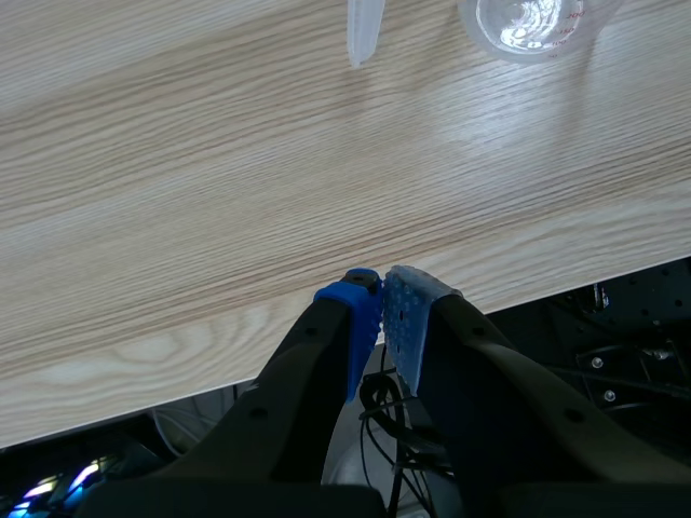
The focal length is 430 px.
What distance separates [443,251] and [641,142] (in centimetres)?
10.9

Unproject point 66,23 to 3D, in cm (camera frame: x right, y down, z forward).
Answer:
(-18.1, -15.7, 27.0)

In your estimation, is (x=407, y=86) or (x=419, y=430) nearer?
(x=407, y=86)

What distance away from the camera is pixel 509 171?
0.691 ft

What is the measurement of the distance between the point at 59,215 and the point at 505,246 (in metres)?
0.249

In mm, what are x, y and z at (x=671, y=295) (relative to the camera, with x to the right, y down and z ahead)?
(296, 26, 386)

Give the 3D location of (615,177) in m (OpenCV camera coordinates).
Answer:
(0.128, -0.043, 0.202)

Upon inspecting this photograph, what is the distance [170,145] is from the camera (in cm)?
24.3

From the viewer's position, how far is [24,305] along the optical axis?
9.45 inches

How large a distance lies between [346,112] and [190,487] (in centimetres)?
21.4

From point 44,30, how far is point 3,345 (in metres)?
0.200

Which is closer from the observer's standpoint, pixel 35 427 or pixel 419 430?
pixel 35 427

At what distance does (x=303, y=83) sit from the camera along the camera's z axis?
236mm

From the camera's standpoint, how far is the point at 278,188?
0.748 ft

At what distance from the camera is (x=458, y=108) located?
0.220m

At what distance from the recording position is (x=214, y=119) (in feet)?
0.791

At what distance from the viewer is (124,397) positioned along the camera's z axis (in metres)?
0.222

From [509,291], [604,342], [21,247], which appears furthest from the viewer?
[604,342]

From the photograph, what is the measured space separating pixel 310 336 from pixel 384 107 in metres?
0.173

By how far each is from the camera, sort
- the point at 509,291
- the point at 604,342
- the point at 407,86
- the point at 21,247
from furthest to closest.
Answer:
the point at 604,342, the point at 21,247, the point at 407,86, the point at 509,291

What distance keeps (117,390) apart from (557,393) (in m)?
0.226

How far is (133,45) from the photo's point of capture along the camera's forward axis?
10.18 inches

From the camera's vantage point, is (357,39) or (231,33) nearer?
(357,39)
